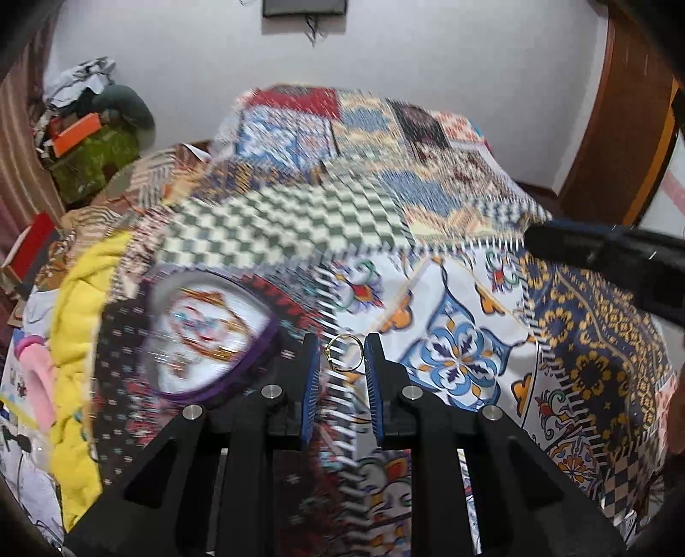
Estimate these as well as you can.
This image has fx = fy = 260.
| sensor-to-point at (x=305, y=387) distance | 83 mm |
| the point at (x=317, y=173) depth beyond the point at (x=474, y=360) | 253 mm |
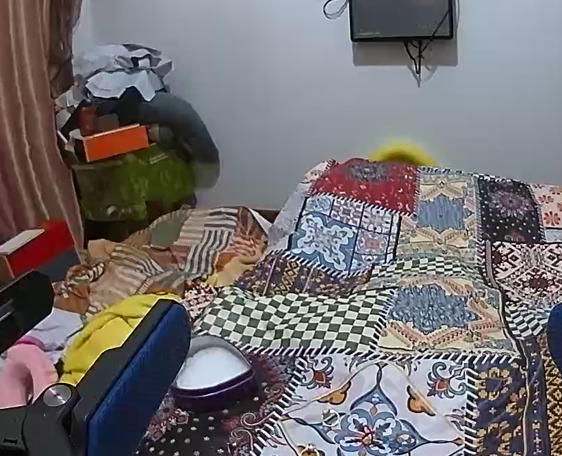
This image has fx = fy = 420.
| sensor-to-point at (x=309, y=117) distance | 1753 mm |
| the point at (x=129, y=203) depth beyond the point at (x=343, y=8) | 242 mm |
